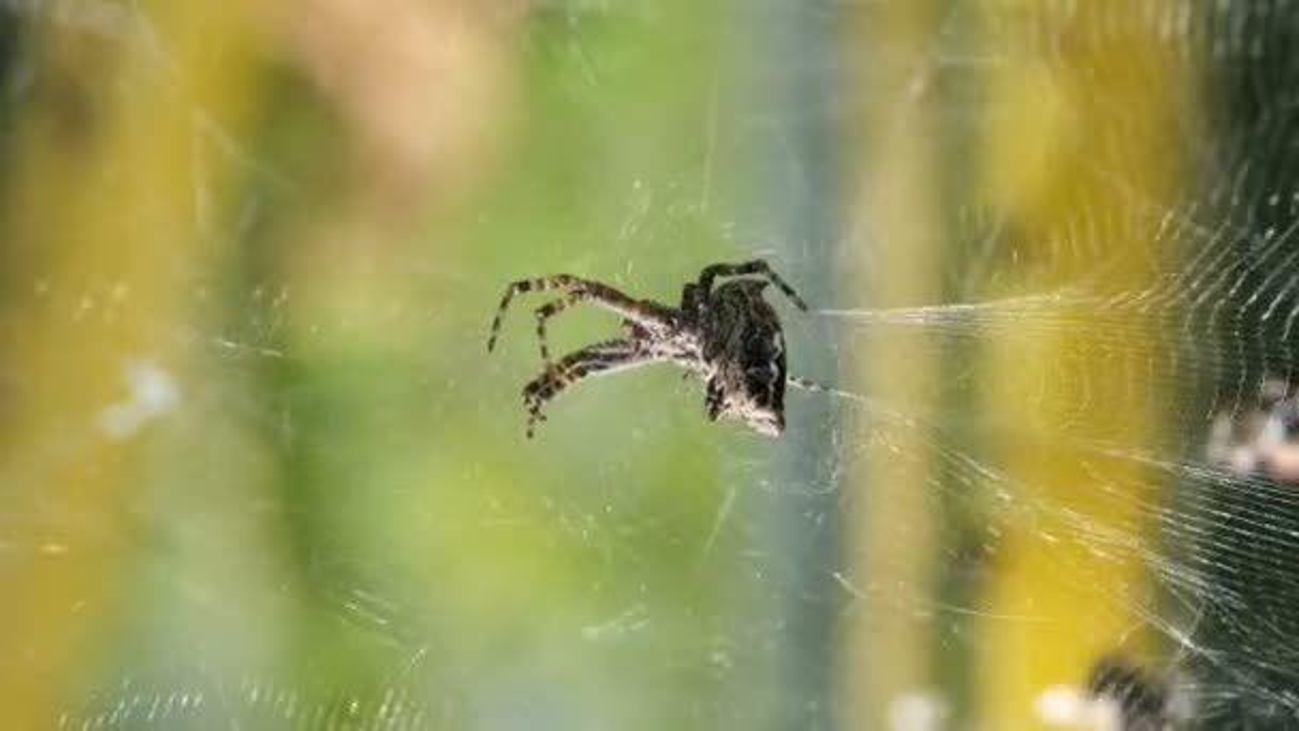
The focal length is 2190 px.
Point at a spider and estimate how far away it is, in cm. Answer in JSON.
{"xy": [676, 336], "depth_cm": 16.6}
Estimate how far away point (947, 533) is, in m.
0.17
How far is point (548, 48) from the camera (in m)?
0.17
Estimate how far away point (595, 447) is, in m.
0.18
